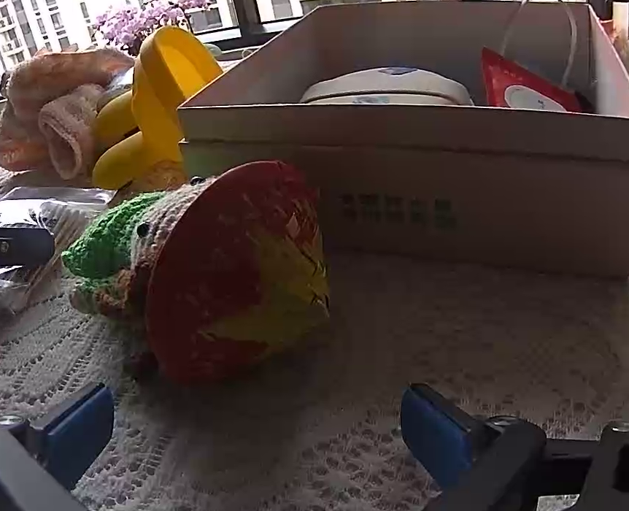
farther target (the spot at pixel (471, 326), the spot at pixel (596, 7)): spot at pixel (596, 7)
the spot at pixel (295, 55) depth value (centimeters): 33.1
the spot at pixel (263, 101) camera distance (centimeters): 29.2
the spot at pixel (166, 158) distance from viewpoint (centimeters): 31.0
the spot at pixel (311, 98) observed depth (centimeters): 29.4
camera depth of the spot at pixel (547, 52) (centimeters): 33.1
